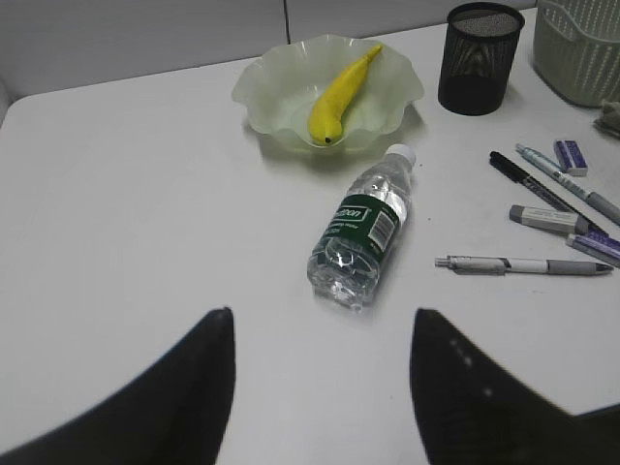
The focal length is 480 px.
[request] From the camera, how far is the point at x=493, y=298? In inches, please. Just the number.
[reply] 15.7
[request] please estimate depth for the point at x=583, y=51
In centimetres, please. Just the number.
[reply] 51.5
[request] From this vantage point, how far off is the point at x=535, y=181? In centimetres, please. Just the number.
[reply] 47.4
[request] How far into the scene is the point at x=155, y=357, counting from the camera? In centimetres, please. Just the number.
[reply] 38.1
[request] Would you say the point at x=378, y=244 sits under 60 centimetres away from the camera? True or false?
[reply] true
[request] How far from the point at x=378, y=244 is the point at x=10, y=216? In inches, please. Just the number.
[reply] 15.2
